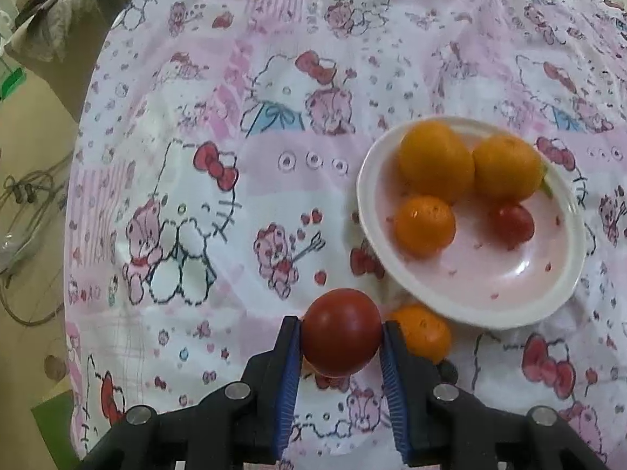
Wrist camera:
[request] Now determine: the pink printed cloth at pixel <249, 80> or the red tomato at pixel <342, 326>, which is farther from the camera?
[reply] pink printed cloth
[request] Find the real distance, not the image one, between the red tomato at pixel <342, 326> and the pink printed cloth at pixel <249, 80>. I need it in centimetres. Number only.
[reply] 29.0
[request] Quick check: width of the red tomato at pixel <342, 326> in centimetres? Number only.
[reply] 3.0
